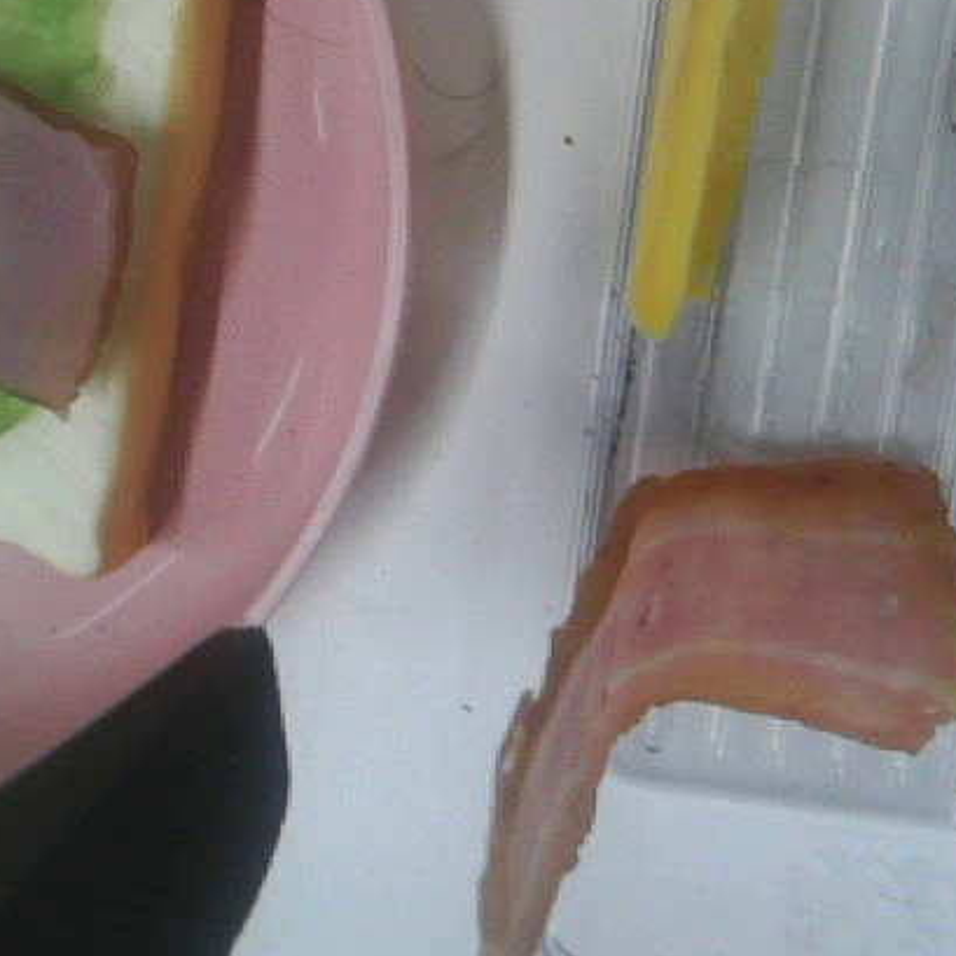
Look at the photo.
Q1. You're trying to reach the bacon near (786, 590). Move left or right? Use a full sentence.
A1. Measured against the claw, the bacon near (786, 590) lies right.

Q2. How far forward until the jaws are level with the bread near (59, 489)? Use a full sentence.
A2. The forward distance from the fingertips along the gripper's pointing direction to the bread near (59, 489) is 6.9 cm.

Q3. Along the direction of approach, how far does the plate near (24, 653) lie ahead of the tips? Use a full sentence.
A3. Only counting the approach direction, the plate near (24, 653) is forward of the fingertip plane by 7.7 cm.

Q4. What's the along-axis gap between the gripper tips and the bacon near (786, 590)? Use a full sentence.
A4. To be level with the bacon near (786, 590), the gripper must still advance 7.4 cm.

